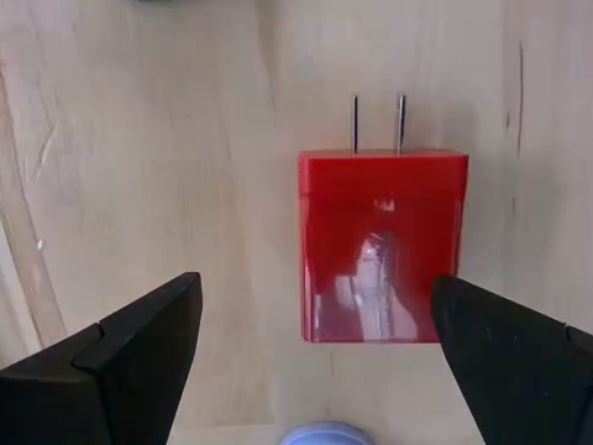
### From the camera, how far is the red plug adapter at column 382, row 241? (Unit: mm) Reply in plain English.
Around 113 mm.

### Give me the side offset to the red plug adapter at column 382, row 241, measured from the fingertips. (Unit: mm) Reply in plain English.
Best guess: 20 mm to the right.

